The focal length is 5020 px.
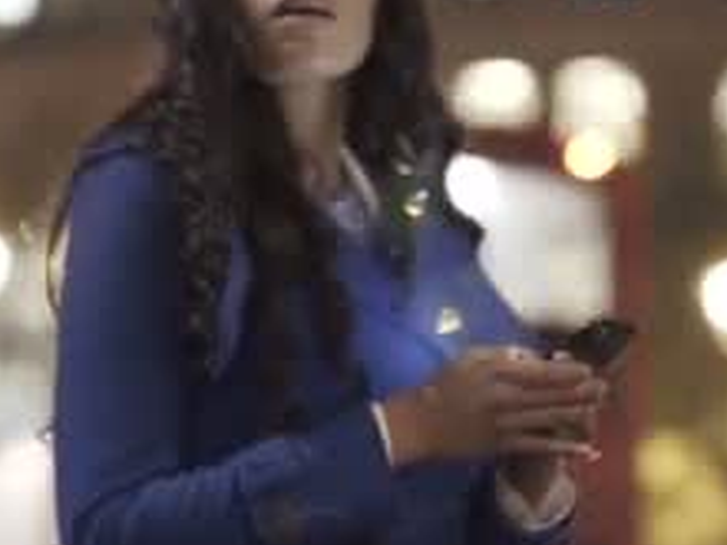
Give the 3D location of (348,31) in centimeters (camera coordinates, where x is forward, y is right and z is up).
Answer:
(448, -1, 22)

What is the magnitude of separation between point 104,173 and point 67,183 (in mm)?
106

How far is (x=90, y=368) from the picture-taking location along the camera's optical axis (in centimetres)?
420

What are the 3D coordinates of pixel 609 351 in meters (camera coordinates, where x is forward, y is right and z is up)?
(4.35, 0.21, -0.07)

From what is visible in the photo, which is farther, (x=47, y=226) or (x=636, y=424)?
(x=636, y=424)

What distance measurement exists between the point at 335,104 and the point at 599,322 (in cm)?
35

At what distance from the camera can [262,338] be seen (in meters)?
4.30

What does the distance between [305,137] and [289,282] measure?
0.20 meters

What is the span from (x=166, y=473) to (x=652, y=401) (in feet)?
224

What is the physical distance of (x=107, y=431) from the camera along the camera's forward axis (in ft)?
13.7

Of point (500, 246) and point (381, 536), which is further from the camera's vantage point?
point (500, 246)

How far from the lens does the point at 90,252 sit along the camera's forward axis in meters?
4.26

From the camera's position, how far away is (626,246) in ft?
78.7

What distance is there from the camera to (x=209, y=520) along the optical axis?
13.5 feet

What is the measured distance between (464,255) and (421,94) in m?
0.19

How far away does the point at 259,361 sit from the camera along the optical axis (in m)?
4.31

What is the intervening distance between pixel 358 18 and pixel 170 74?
189mm

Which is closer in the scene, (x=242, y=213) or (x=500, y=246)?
(x=242, y=213)

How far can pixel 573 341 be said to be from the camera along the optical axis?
4.32 metres

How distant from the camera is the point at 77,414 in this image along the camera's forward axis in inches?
165

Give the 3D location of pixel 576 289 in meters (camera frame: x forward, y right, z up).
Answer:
(23.90, 1.02, -0.08)
